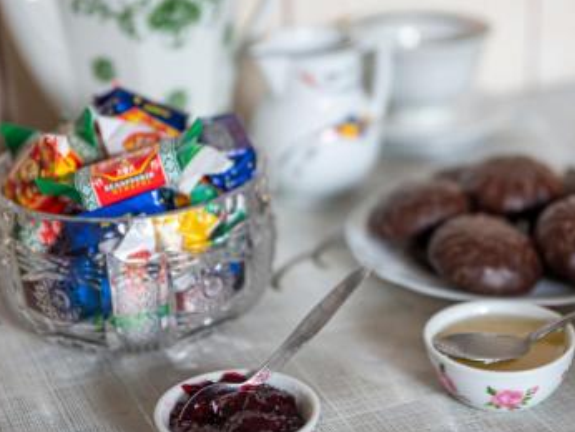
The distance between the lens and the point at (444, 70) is 1.095 m.
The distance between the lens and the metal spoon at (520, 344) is 0.793 m.
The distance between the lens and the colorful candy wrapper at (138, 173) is 0.805 m.
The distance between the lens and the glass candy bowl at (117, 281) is 0.800 m.
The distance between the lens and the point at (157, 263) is 0.803 m.
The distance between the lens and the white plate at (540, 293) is 0.879 m.
